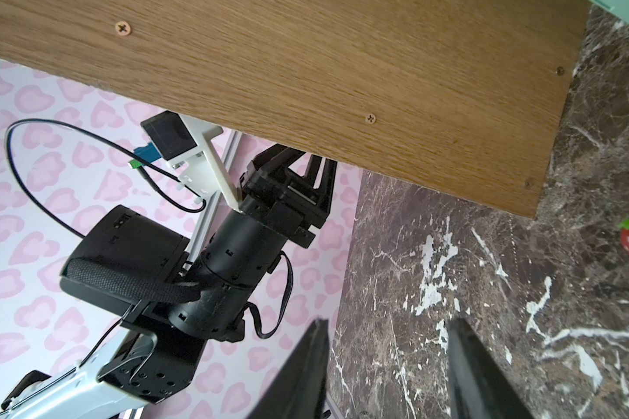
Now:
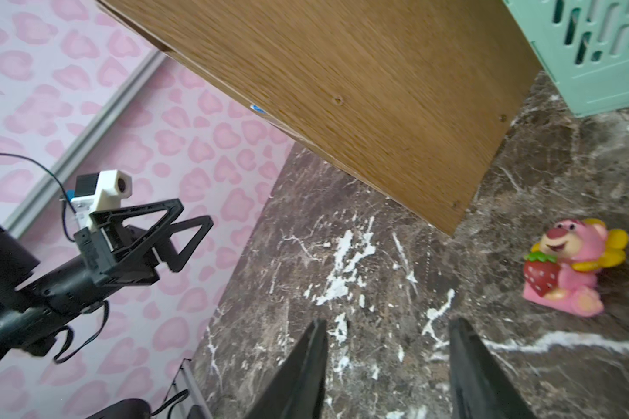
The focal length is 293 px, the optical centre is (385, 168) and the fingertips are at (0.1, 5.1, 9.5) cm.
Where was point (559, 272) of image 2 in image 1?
out of view
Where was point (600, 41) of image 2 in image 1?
out of view
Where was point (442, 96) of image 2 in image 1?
[478, 74]
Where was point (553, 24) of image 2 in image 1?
out of view
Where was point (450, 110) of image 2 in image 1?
[492, 86]
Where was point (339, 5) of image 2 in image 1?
[346, 30]
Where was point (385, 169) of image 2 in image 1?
[437, 169]
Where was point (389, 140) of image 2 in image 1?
[434, 139]
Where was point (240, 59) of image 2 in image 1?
[276, 115]
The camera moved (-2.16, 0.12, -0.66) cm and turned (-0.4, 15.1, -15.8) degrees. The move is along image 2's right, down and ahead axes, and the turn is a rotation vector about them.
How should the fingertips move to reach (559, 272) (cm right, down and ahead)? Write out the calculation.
In image 1: out of view, so can't triangulate
Depth ≈ 17.3 cm
Right of the camera ≈ 10.3 cm
Down from the camera ≈ 5.7 cm
Offset = (right, down, depth) - fingertips = (10.3, 5.7, 17.3) - (0.1, 5.1, 9.5) = (10.2, 0.6, 7.8) cm
Between the fingers? no
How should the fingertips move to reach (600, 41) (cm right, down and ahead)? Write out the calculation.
In image 1: out of view, so can't triangulate
Depth ≈ 19.2 cm
Right of the camera ≈ 14.2 cm
Down from the camera ≈ -7.8 cm
Offset = (right, down, depth) - fingertips = (14.2, -7.8, 19.2) - (0.1, 5.1, 9.5) = (14.1, -12.9, 9.7) cm
Between the fingers? no
